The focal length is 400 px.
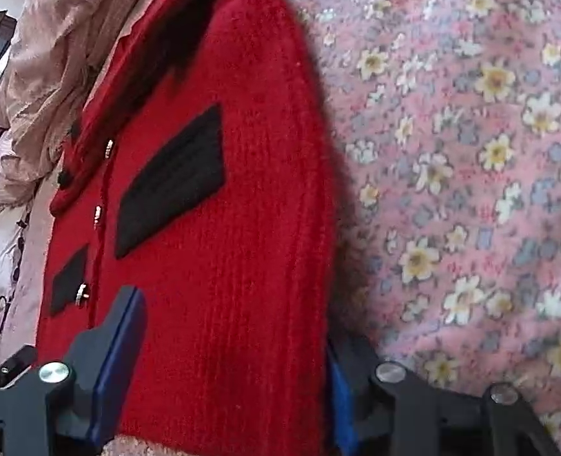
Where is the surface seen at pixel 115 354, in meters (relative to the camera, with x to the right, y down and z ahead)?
(-0.038, 0.031, 0.084)

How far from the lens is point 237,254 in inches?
5.52

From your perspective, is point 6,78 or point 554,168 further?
point 6,78

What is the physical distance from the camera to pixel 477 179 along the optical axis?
0.287 feet

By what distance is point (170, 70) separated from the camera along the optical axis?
0.826 feet

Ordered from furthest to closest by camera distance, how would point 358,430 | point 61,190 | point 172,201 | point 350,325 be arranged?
point 61,190, point 172,201, point 350,325, point 358,430

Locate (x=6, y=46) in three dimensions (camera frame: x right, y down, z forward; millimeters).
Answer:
(-1452, -973, 1579)

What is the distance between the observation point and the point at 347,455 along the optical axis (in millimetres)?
71

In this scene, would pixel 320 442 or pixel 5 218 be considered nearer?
pixel 320 442

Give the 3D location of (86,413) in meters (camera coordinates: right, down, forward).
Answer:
(-0.037, 0.039, 0.067)

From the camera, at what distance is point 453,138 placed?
0.094 meters

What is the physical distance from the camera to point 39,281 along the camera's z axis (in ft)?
1.738

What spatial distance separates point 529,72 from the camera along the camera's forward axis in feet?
0.257

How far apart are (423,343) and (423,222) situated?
30 millimetres

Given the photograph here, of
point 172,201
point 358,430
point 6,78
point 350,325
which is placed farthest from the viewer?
point 6,78

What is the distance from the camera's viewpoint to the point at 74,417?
0.215 feet

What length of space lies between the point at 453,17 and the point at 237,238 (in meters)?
0.104

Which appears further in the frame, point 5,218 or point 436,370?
point 5,218

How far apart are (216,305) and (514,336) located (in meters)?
0.102

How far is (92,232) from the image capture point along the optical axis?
0.996ft

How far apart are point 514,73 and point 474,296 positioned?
5.5 cm

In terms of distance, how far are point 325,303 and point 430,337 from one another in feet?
0.093

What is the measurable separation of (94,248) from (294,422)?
245 mm
